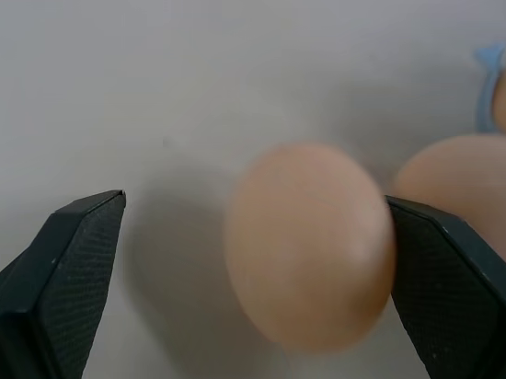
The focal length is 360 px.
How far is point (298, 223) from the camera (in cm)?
7.7
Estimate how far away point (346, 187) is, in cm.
8.0
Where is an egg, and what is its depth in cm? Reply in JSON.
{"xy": [310, 245], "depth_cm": 7.4}
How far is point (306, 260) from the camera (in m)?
0.073
